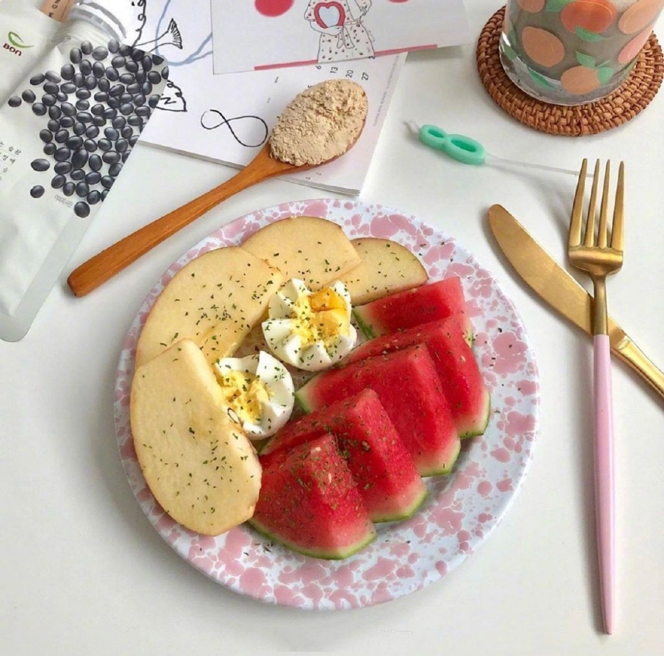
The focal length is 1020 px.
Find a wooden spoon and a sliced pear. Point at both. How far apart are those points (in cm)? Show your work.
Wooden spoon: pixel (172, 222), depth ≈ 51.7 cm
Sliced pear: pixel (192, 443), depth ≈ 44.9 cm
Difference in the image plane ≈ 10.6 cm
Depth difference = 51.7 - 44.9 = 6.8 cm
Straight-line distance = sqrt(difference in the image plane^2 + depth difference^2) = sqrt(10.6^2 + 6.8^2) = 12.6 cm
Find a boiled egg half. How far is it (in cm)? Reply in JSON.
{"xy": [310, 325], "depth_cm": 47.5}
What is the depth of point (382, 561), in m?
0.444
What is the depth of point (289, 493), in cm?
44.2
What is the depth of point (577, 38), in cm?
48.9
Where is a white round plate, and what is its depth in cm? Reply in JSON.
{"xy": [447, 498], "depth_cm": 45.5}
